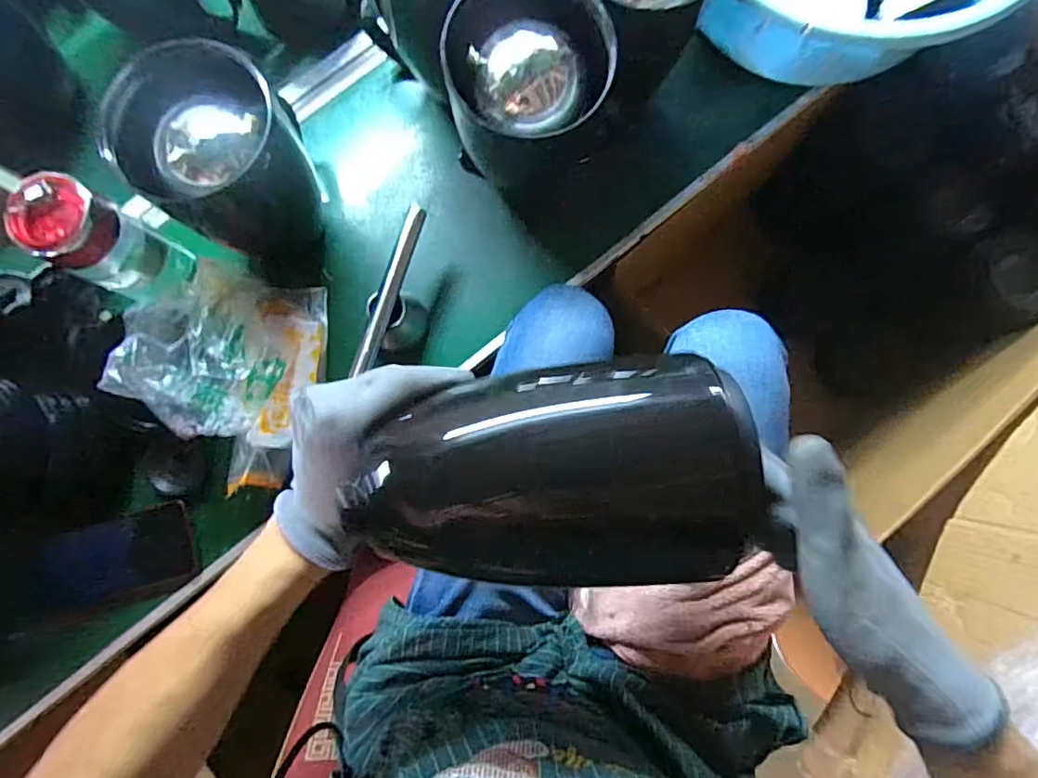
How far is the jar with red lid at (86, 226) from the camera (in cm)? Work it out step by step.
Endpoints: (0, 189), (195, 275)
Physical size: about 18.5 cm
Size in pixels = sqrt((195 - 0)^2 + (275 - 189)^2) = 213 px
Focal length: about 560 px
Depth = focal length * physical size / size in pixels = 560 * 18.5 / 213 = 48.6 cm
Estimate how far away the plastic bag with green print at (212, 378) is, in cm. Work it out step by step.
Endpoints: (304, 289), (228, 497)
Physical size: about 19.8 cm
Size in pixels = sqrt((304 - 228)^2 + (497 - 289)^2) = 221 px
Depth = focal length * physical size / size in pixels = 560 * 19.8 / 221 = 50.2 cm
